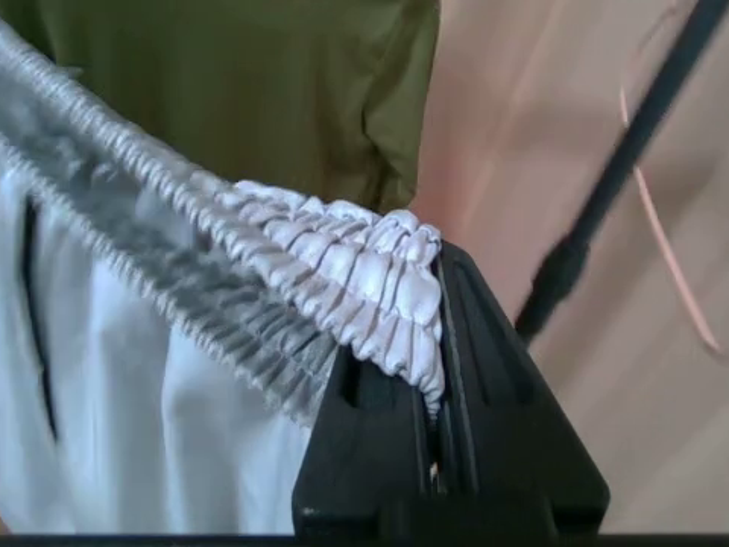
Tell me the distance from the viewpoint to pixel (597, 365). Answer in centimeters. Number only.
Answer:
75.4
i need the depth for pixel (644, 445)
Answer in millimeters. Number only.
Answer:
810
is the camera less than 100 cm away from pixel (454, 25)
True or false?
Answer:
True
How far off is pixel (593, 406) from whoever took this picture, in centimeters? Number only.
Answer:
80.2
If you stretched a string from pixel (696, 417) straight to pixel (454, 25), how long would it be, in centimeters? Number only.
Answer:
69.0
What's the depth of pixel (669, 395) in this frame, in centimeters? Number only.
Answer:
74.0
